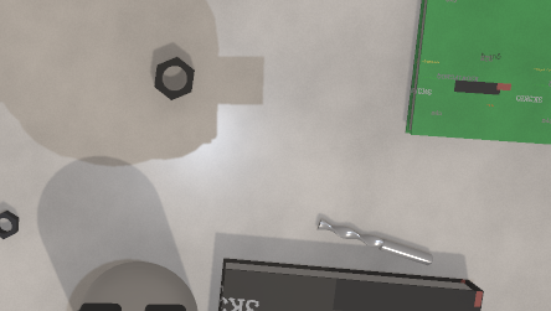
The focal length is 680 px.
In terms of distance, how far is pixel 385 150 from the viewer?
0.372 m

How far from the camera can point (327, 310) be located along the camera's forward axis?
0.358 m

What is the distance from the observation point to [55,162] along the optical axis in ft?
1.152

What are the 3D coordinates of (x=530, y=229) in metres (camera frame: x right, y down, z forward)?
(0.134, 0.040, 0.387)

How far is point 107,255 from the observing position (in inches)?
14.21

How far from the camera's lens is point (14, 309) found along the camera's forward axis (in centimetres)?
35.8

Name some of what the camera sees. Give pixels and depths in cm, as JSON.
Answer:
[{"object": "nut", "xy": [164, 68], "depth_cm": 34.3}]

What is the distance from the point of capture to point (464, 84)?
1.191 ft

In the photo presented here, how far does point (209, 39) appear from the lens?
354 millimetres

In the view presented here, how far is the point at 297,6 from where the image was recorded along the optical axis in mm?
357
